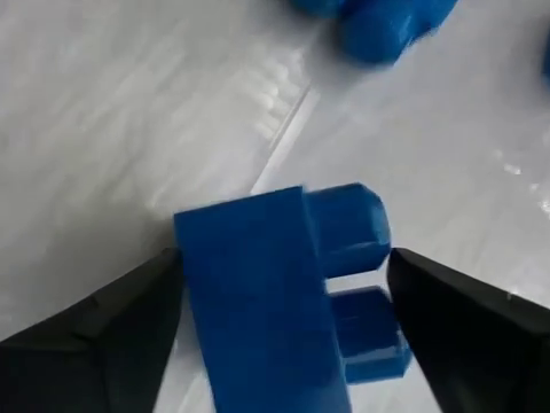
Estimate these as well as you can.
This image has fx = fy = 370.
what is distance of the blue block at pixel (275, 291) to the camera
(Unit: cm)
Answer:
Close to 10.2 cm.
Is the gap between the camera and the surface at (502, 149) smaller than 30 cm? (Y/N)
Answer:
Y
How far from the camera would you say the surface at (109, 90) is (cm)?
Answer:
12.6 cm from the camera.
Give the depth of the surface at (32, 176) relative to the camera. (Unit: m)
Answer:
Its depth is about 0.114 m.
